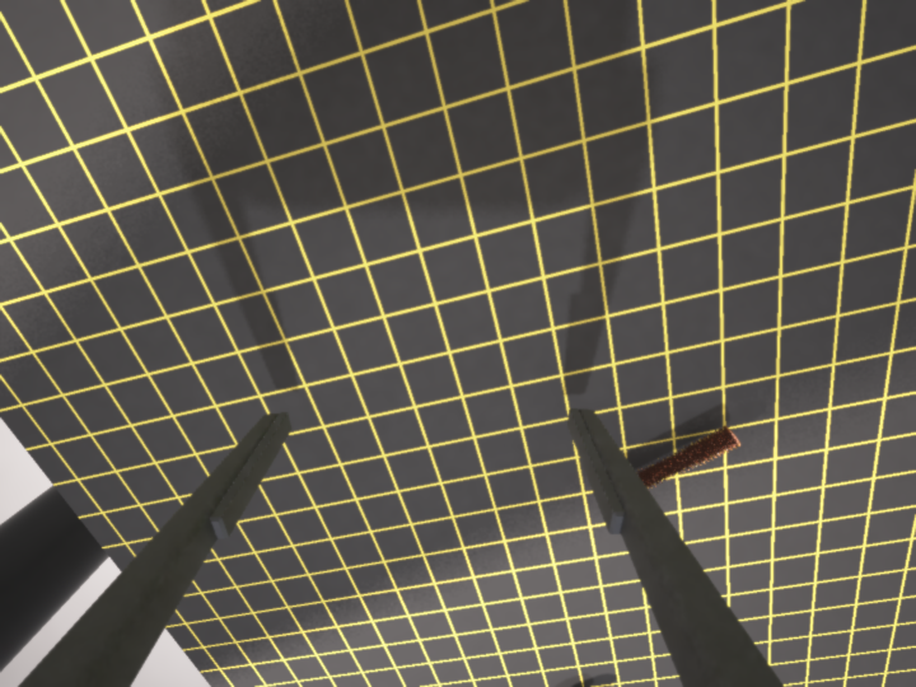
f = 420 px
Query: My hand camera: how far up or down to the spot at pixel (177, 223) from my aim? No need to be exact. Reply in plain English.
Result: 2 inches up in the wrist view.
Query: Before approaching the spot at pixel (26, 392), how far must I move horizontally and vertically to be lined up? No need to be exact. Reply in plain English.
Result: 4 inches left and 0 inches up in the gripper frame.
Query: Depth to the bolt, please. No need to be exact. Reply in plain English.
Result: About 4 inches.
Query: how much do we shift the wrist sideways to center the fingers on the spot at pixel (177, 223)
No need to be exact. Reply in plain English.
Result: 2 inches left, approximately.
